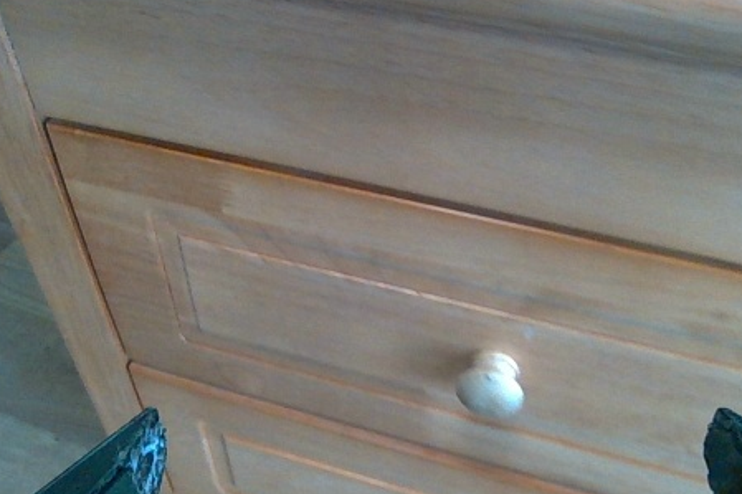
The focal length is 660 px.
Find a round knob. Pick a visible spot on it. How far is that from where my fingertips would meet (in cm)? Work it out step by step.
Where the fingertips would meet: at (422, 425), depth ≈ 10.0 cm
Round knob: at (489, 389), depth ≈ 24.4 cm
Forward = object depth − fingertip depth = 24.4 − 10.0 = 14.4 cm
Right of the fingertips ≈ 3.6 cm
Down from the fingertips ≈ 1.9 cm
Straight-line distance = √(forward² + right² + down²) = √(14.4² + 3.6² + 1.9²) = 15.0 cm
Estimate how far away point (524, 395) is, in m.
0.27
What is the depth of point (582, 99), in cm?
17.5
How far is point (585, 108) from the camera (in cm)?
17.6
